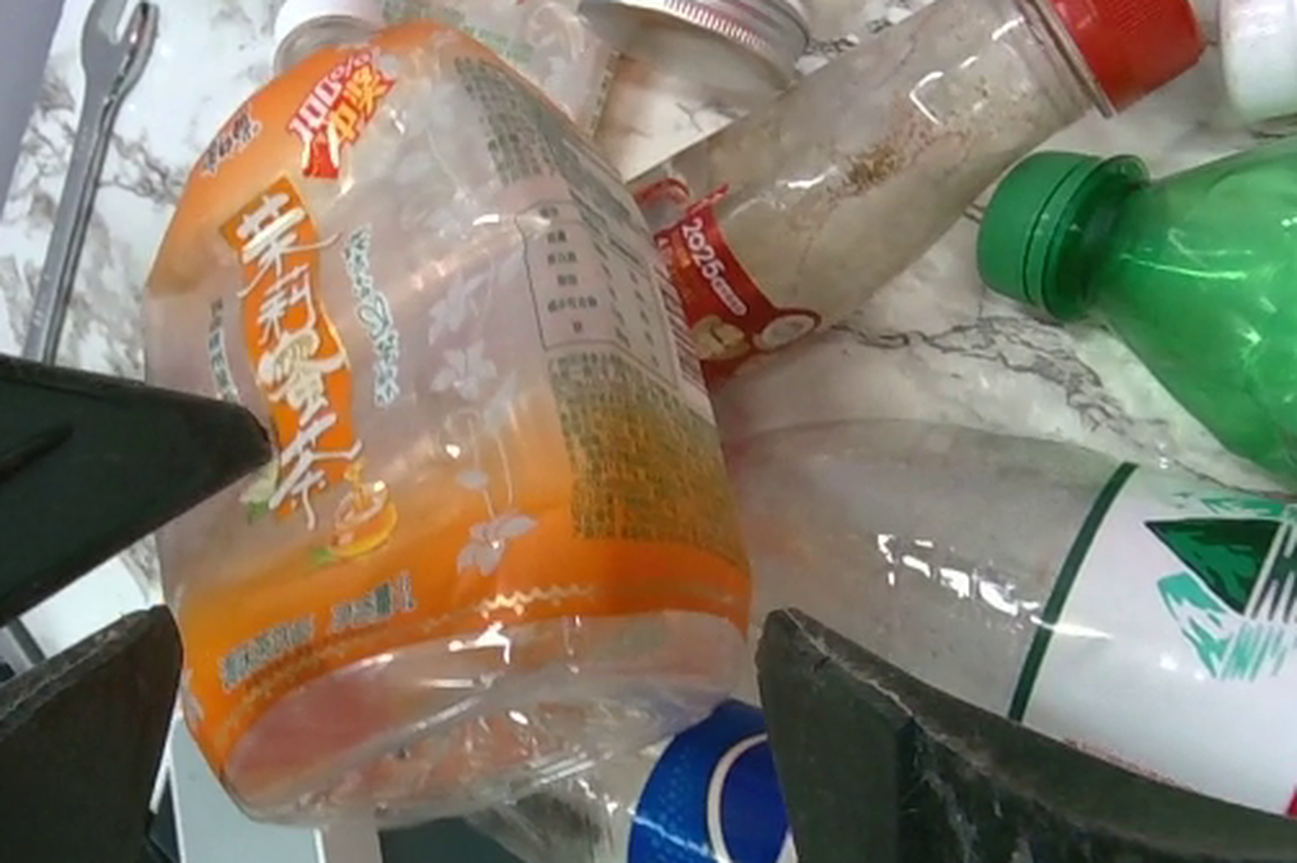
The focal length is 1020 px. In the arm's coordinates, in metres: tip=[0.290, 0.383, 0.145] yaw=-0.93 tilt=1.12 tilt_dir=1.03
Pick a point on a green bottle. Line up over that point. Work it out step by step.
Green bottle: at (1200, 262)
Spot straight below the gripper: (472, 633)
Error right in the image ≈ 0.088 m
Error up in the image ≈ 0.060 m
Image right, in the arm's axes = (cos(yaw), sin(yaw)) = (cos(-0.93), sin(-0.93)) = (0.598, -0.802)
Image up, in the arm's axes = (-sin(yaw), cos(yaw)) = (0.802, 0.598)
Move = error right · image right + error up · image up = 0.088 · (0.598, -0.802) + 0.060 · (0.802, 0.598) = (0.101, -0.035) m
Target = tip + move = (0.290, 0.383) + (0.101, -0.035) = (0.391, 0.348) m
Distance to move = √(0.101² + (-0.035)²) = 0.107 m
Lined up to begin with (within 0.02 m)? 0.107 ≥ 0.02, so no
